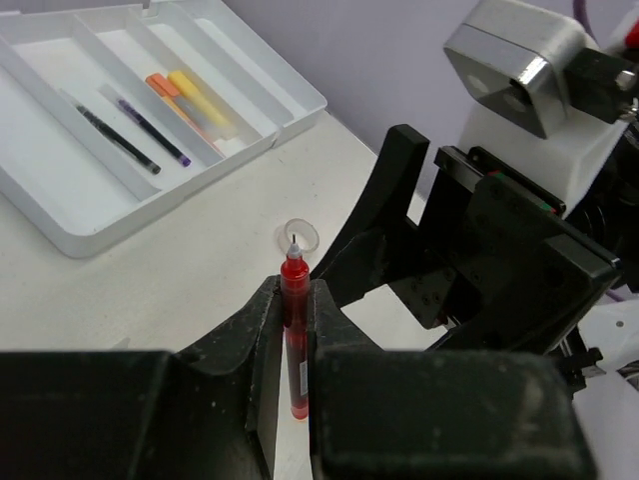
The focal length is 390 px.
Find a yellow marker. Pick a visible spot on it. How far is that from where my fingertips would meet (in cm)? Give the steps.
Where the fingertips would meet: pixel (297, 288), depth ~ 14.9 cm
Yellow marker: pixel (176, 77), depth ~ 52.3 cm
Ahead = object depth - fingertip depth = 52.3 - 14.9 = 37.4 cm
Right of the fingertips ~ -17.7 cm
Down from the fingertips ~ -24.0 cm
Total distance = sqrt(ahead**2 + right**2 + down**2) = sqrt(37.4**2 + (-17.7)**2 + (-24.0)**2) = 47.8 cm
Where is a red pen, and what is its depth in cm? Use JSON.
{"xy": [296, 279], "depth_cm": 12.3}
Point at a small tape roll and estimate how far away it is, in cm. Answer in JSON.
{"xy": [307, 237], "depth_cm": 51.4}
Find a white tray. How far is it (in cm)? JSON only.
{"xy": [76, 185], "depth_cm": 39.4}
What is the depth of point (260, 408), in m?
0.086
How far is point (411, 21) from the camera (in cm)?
61.8
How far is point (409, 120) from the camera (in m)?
0.701
